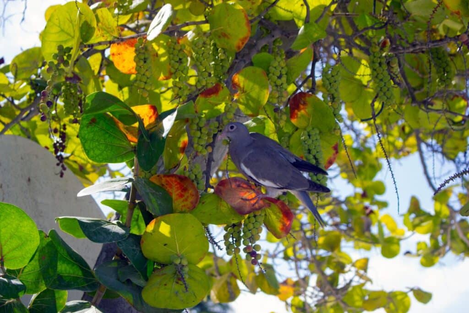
> Which of the bird perched on branch at pixel <272, 165> and the green leaf at pixel <174, 238> is the camera farther from?
bird perched on branch
> Is the green leaf at pixel <174, 238> more than 0.062 meters in width? Yes or no?
Yes.
> What is the depth value of the cluster of green berries at pixel <54, 78>? (in m) Digits only.
1.57
> Could you estimate how far the red leaf at pixel <240, 195> is from the camera? (in m) Digits only.
1.45
> Can you estimate how wide the bird perched on branch at pixel <272, 165> actually is? (in m) Digits only.
0.10
> how far the cluster of green berries at pixel <54, 78> from the red leaf at pixel <240, 195>
(in m) Digits only.
0.46
> What's the physical length of the bird perched on branch at pixel <272, 165>? (in m) Digits only.
0.31
